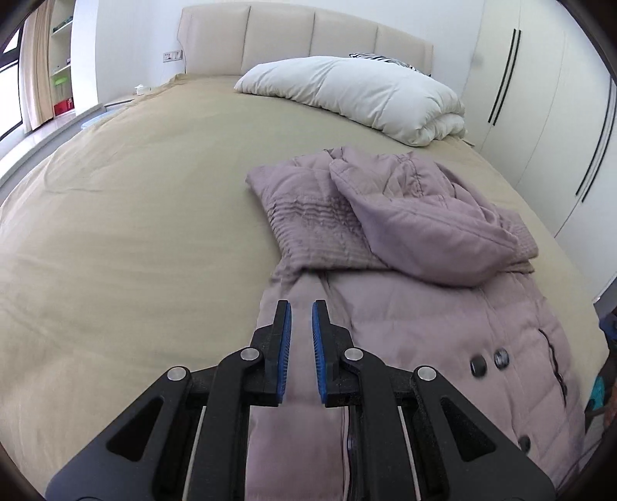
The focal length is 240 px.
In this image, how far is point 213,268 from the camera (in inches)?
9.88

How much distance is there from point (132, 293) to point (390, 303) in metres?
0.280

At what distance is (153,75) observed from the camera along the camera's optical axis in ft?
4.091

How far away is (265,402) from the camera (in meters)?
0.064

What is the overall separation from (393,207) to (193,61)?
1813 mm

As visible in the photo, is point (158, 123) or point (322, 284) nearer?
point (322, 284)

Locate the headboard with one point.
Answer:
[308, 34]

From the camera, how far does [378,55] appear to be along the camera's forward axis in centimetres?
123.9

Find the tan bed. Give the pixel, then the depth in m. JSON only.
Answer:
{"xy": [115, 239], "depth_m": 0.258}

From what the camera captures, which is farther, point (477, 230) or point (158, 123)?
point (158, 123)

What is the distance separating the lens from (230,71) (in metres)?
1.258

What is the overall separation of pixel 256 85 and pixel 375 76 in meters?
0.546

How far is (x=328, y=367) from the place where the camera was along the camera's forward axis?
73mm

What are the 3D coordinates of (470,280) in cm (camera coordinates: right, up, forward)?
(20.8, -4.1, 24.0)

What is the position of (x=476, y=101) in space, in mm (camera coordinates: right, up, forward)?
(1533, 1291, 1378)

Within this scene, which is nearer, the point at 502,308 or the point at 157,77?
the point at 502,308

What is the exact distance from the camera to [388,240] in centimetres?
24.6

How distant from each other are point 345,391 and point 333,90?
0.905 metres

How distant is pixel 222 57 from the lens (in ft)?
3.873
